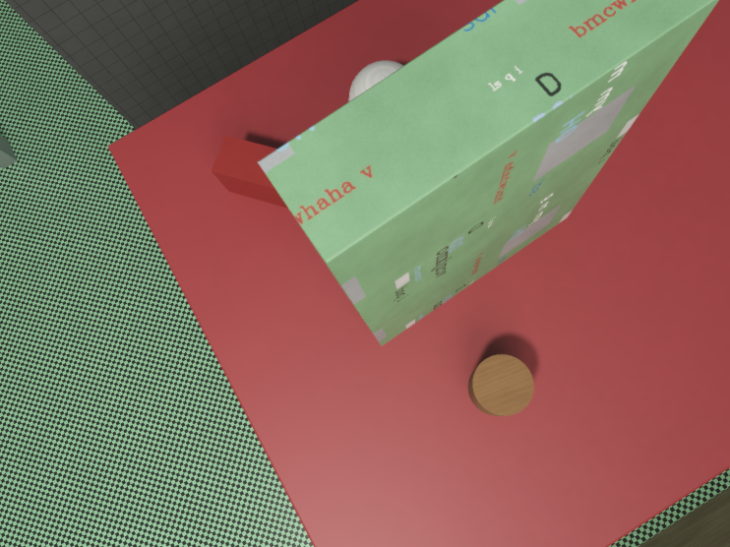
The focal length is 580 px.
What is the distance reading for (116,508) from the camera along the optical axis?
141.4 cm

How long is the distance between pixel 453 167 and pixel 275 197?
31.5cm

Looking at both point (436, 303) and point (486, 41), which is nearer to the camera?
point (486, 41)

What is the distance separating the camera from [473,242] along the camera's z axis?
1.212 feet

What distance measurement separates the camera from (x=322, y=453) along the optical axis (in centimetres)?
49.5

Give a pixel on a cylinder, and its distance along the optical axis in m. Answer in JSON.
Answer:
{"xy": [501, 386], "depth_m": 0.440}

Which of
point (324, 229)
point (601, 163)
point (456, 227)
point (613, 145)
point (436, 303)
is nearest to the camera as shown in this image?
point (324, 229)

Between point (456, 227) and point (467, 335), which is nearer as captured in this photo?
point (456, 227)

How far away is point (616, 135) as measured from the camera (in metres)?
0.35

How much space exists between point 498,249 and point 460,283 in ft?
0.16

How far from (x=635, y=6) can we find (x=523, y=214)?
164 millimetres

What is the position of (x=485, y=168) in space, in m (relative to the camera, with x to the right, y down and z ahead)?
(0.052, -0.045, 0.252)

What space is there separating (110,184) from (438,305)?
4.551 ft

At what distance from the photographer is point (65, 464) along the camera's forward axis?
1.45 m

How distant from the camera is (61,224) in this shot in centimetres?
161.1

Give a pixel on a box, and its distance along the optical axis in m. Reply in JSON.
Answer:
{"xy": [484, 136], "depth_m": 0.238}

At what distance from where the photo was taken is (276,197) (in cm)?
52.7

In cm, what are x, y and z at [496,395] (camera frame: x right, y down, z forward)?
(9.9, 9.2, 43.9)

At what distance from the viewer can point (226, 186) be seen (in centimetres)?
54.6
